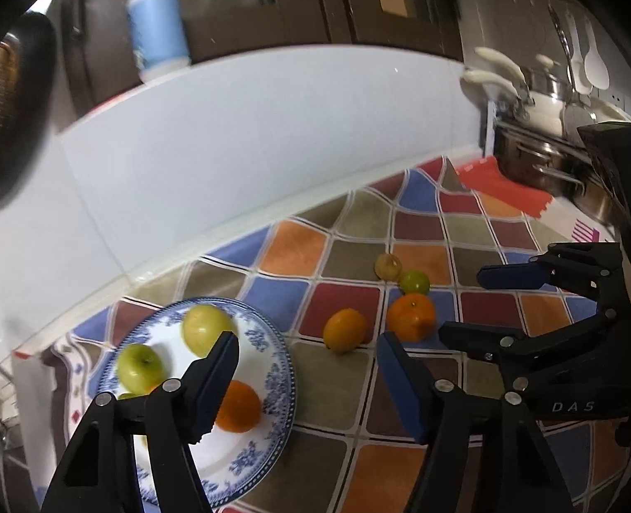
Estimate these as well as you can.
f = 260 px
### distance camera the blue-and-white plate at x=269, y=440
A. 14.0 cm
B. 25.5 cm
A

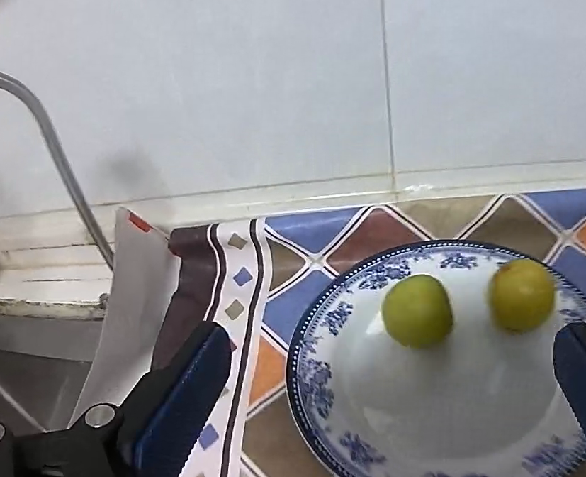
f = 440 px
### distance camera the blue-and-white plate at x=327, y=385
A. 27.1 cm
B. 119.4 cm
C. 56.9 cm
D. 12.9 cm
A

